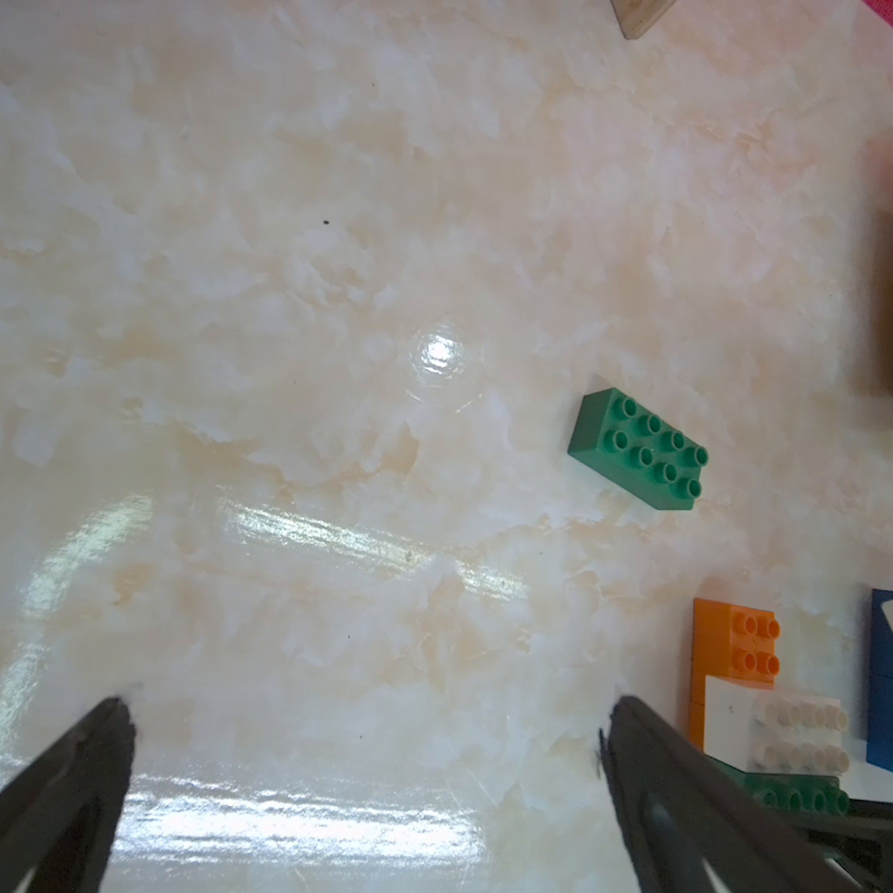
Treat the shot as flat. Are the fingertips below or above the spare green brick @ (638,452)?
below
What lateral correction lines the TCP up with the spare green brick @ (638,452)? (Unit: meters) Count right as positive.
0.123
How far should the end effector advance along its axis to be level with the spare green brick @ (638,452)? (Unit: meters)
0.143
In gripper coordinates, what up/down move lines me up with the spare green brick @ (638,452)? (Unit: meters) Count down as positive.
0.023
